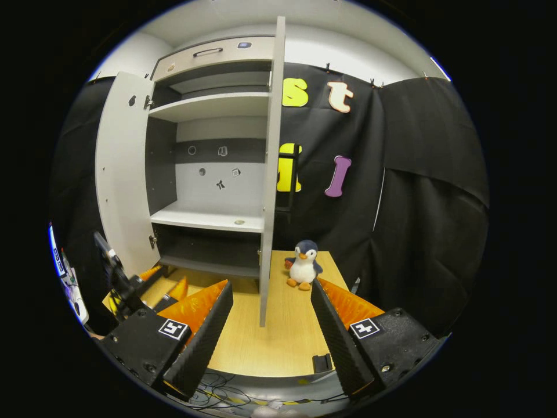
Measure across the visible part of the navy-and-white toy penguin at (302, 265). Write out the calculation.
Actual span ≈ 14.0 cm
Edges: (286, 267), (318, 264)
Apparent span = √((318 − 286)² + (267 − 264)²) = 32 px
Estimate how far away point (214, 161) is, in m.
0.761
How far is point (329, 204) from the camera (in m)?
1.169
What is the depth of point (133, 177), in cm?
46.6
